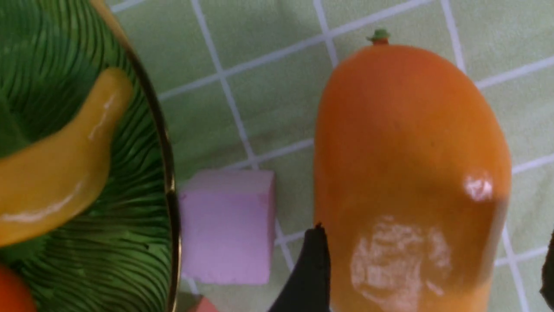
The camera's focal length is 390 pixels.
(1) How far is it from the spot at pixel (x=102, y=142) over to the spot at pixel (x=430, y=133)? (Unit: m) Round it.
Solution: 0.12
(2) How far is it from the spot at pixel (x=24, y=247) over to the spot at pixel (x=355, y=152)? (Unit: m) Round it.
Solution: 0.17
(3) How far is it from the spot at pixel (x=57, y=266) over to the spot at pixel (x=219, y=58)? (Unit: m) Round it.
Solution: 0.13
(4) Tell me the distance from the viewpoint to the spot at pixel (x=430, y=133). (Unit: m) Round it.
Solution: 0.11
